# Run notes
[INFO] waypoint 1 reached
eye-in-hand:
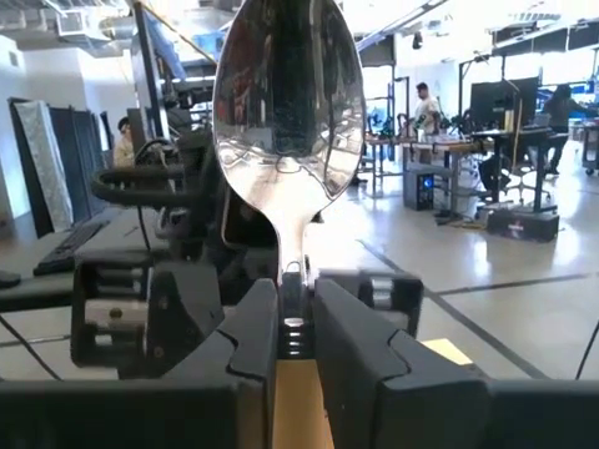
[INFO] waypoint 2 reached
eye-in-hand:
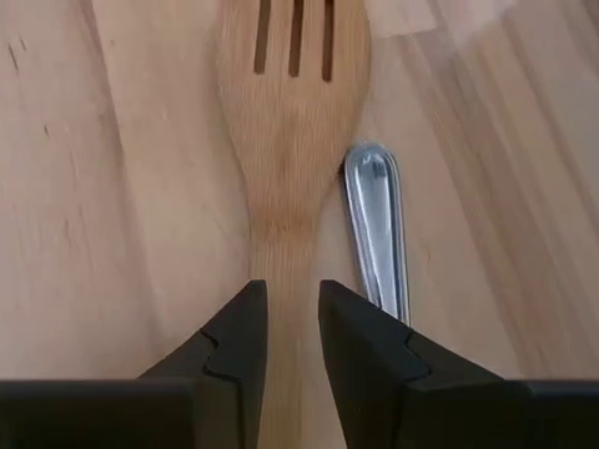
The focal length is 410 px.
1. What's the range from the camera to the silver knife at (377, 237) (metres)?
0.14 m.
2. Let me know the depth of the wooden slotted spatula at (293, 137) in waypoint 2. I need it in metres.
0.14 m.
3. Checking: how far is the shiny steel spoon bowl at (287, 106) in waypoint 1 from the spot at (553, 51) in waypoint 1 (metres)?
6.62 m.
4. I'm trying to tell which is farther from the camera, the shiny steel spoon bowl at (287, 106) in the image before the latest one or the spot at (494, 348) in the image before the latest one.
The spot at (494, 348) in the image before the latest one.
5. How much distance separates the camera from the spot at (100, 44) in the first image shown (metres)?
5.10 m.
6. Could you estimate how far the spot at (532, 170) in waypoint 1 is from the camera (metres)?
4.41 m.
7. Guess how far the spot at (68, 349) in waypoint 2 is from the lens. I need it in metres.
0.12 m.
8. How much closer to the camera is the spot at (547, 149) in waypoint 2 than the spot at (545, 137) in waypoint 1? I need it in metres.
3.96 m.
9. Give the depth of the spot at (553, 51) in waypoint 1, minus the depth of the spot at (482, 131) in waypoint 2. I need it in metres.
5.31 m.
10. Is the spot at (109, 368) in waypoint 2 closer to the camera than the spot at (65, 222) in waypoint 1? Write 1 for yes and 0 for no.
1
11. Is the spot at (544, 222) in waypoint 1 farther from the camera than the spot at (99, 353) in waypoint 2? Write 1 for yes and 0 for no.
1
